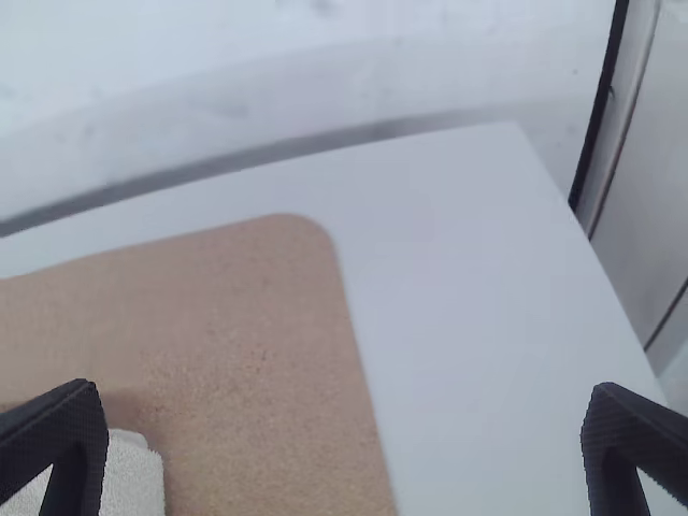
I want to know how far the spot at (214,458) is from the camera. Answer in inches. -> I'd say 12.7 in.
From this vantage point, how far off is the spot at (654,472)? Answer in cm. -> Depth: 7.1 cm.
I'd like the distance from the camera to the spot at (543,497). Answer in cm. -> 29.5 cm from the camera.
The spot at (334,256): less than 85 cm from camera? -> Yes.
